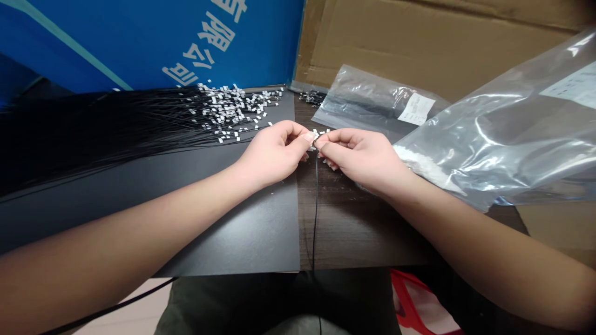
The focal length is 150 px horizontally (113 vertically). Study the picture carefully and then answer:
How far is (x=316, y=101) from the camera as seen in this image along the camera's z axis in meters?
0.337

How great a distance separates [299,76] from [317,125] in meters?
0.144

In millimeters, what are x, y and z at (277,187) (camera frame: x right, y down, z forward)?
(-23, 37, 226)

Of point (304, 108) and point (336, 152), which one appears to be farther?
point (304, 108)

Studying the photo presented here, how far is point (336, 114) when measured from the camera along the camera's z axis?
0.314 metres

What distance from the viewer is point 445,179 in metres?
0.249

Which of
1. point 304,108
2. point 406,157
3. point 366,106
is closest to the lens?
point 406,157

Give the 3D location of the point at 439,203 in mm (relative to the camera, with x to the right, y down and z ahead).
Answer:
(152, 47, 152)

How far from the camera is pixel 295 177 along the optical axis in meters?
0.241

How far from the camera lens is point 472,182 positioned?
0.760 feet

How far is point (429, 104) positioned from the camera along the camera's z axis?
0.289 metres

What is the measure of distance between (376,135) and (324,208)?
146mm

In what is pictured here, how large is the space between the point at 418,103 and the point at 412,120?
0.150 ft

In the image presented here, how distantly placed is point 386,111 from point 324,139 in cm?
18.8

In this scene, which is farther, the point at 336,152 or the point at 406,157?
the point at 406,157

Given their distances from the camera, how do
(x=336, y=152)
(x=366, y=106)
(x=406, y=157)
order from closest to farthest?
(x=336, y=152)
(x=406, y=157)
(x=366, y=106)

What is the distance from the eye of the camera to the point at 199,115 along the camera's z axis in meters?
0.261

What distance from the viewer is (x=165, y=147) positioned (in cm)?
24.4

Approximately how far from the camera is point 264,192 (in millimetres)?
219

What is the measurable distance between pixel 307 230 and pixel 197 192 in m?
0.152

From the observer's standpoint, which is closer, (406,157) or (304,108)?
(406,157)

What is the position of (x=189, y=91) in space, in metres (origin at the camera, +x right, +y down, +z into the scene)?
(-0.181, -0.179, 0.259)

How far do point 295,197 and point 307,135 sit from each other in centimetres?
12.1
